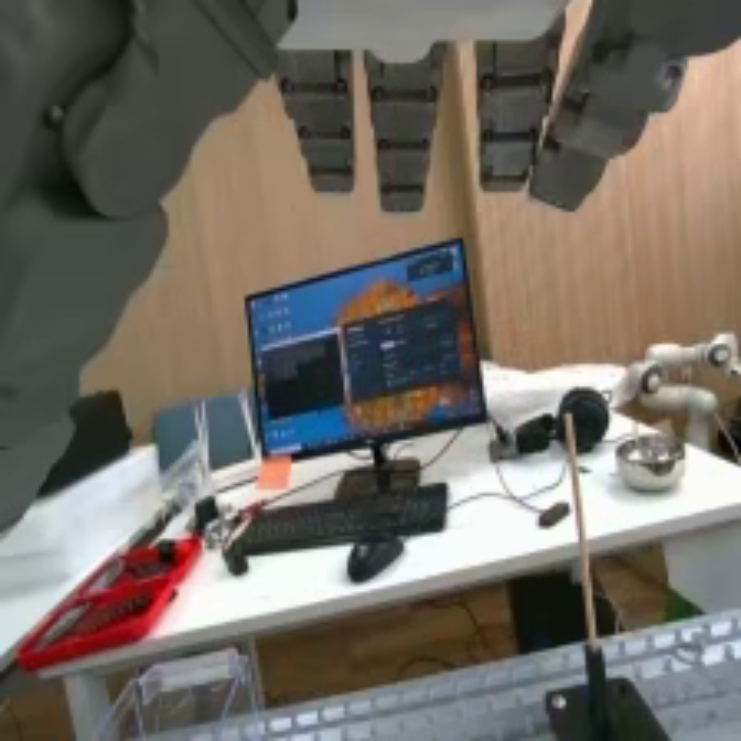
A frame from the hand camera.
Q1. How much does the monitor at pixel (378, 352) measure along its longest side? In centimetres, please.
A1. 51.8 cm

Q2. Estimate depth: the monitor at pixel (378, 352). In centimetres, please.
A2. 105.4 cm

